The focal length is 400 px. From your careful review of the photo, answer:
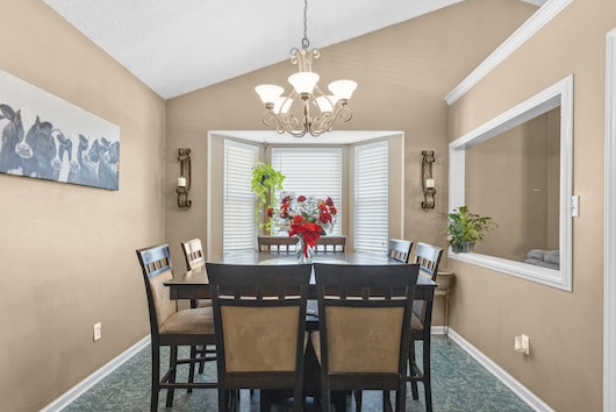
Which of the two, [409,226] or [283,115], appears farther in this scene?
[409,226]

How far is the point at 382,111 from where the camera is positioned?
4.44 meters

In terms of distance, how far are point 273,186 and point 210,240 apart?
0.98 m

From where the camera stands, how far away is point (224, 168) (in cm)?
465

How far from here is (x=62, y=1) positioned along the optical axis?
98.5 inches

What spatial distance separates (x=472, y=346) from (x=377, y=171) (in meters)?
2.12

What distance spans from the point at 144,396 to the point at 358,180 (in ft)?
10.7

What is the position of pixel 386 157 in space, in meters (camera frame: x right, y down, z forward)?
(0.90, -0.55, 4.65)

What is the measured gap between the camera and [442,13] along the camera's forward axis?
4.40 metres

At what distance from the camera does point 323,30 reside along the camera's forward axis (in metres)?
4.07

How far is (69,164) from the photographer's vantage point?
8.69 feet

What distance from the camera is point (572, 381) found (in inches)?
87.5

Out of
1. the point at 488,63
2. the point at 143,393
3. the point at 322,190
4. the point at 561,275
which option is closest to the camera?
the point at 561,275

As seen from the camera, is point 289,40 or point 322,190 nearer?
point 289,40

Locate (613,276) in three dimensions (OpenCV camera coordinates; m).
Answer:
(1.45, 0.34, 1.91)

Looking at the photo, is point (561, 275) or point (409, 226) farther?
point (409, 226)

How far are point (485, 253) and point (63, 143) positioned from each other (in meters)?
4.18

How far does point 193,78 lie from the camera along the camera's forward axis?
163 inches

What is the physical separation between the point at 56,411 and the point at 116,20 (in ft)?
8.50

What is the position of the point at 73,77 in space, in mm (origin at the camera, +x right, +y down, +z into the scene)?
(-1586, -867, 2766)

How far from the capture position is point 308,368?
2.35 m

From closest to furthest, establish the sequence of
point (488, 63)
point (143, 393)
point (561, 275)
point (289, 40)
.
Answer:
point (561, 275)
point (143, 393)
point (488, 63)
point (289, 40)

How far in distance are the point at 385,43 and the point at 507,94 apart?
1.79 m
